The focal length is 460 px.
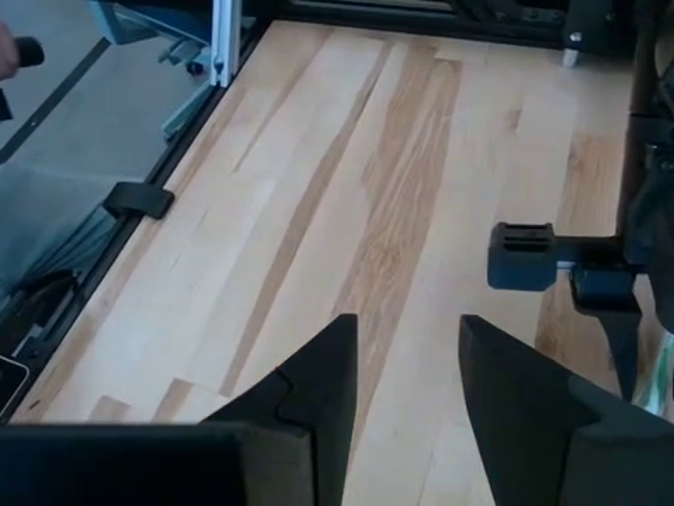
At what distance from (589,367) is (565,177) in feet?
0.483

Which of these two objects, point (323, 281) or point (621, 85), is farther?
point (621, 85)

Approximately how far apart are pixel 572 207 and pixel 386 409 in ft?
0.653

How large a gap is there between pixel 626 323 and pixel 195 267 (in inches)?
11.37

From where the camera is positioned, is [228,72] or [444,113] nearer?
[444,113]

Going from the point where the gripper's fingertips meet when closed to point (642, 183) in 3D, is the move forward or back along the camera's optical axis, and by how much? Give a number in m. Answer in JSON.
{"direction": "forward", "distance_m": 0.081}

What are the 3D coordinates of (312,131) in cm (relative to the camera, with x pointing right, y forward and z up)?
(-2.1, 40.7, 10.8)

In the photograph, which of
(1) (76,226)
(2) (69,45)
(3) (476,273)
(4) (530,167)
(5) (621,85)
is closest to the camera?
(3) (476,273)

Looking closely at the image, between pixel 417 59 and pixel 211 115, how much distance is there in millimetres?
204

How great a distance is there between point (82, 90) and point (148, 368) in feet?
6.251

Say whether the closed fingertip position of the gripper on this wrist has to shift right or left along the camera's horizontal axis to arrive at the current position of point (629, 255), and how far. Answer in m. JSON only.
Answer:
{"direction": "right", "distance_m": 0.119}

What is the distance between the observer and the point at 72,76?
1.914 meters

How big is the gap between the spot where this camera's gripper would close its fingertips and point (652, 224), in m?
0.139

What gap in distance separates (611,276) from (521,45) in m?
0.295

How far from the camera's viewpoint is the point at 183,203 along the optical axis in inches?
15.39

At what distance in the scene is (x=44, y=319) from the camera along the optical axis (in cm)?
34.6

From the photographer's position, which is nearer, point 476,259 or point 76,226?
point 476,259

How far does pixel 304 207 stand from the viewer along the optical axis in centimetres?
36.8

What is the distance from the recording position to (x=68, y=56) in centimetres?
199.3

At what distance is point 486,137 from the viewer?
37.1 centimetres

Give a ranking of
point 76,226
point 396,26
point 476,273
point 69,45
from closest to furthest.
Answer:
point 476,273 < point 396,26 < point 76,226 < point 69,45

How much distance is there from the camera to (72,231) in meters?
0.735

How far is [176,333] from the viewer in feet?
1.087

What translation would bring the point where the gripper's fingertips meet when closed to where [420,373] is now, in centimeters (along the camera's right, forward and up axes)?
(3.6, 17.8, -5.7)

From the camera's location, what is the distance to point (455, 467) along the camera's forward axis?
0.840 ft

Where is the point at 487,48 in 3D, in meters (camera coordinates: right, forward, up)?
(0.144, 0.424, 0.194)

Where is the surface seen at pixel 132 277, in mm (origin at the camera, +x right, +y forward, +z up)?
(-157, 362, -19)
